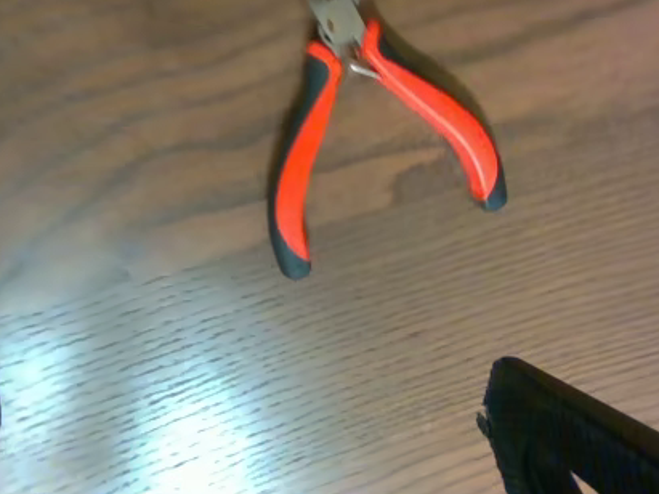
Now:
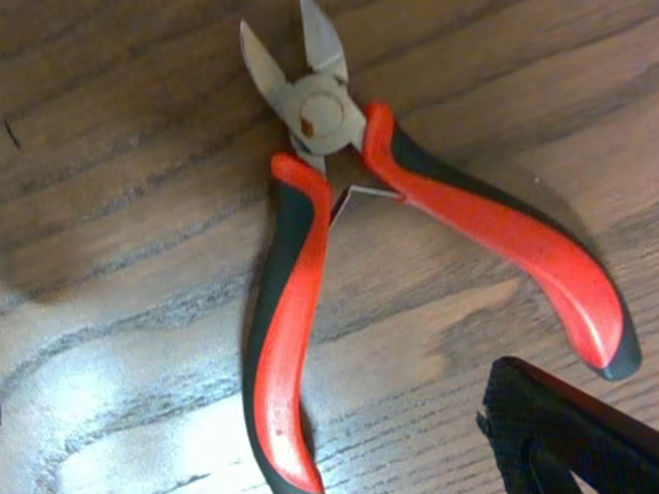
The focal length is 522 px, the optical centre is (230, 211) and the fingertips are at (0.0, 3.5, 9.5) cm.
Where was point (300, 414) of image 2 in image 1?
[304, 214]
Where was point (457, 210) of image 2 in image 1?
[415, 89]
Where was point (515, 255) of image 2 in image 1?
[446, 124]
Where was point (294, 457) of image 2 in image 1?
[298, 239]
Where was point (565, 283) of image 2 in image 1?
[471, 147]
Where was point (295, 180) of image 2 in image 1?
[321, 55]
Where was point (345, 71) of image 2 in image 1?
out of view
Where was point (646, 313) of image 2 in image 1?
[513, 182]
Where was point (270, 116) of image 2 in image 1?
[308, 20]
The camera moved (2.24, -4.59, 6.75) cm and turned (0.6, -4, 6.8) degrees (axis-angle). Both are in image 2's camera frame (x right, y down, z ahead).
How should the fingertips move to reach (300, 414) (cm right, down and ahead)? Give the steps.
In image 1: (304, 214)
Lens distortion: small
Corrected for the turn = (304, 214) rotated by (-0.6, 4, -6.8) degrees = (342, 208)
Shift in y = 208 - 414 = -206 px
Pixels from centre = 208 - 211 = -3 px
Depth = (focal length * move down - pixels from centre * move ahead) / shift = (522 * (-4.59) - (-3) * 6.75) / (-206) = (-2395.98 - (-20.25)) / (-206) = -2375.73 / (-206) = 11.5 cm
Right of the camera = (x - centre x) * depth / focal length = (300 - 230) * 11.5 / 522 = 1.5 cm
Down from the camera = (y - centre y) * depth / focal length = (414 - 211) * 11.5 / 522 = 4.5 cm
From the fingertips = (right, down, depth) - fingertips = (1.5, 4.5, 11.5) - (0.0, 3.5, 9.5) = (1.5, 1.0, 2.0) cm
Would closing now pinch that exact spot? no
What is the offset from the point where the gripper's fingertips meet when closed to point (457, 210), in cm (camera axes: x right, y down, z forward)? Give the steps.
In image 1: (415, 89)
Lens distortion: small
Corrected for the turn = (415, 89) rotated by (-0.6, 4, -6.8) degrees = (440, 68)
Shift in y = 68 - 210 = -142 px
Pixels from centre = 68 - 211 = -143 px
Depth = (focal length * move down - pixels from centre * move ahead) / shift = (522 * (-4.59) - (-143) * 6.75) / (-142) = (-2395.98 - (-965.25)) / (-142) = -1430.73 / (-142) = 10.1 cm
Right of the camera = (x - centre x) * depth / focal length = (457 - 230) * 10.1 / 522 = 4.4 cm
Down from the camera = (y - centre y) * depth / focal length = (210 - 211) * 10.1 / 522 = 0.0 cm
From the fingertips = (right, down, depth) - fingertips = (4.4, 0.0, 10.1) - (0.0, 3.5, 9.5) = (4.4, -3.5, 0.6) cm
Would closing now pinch that exact spot? no
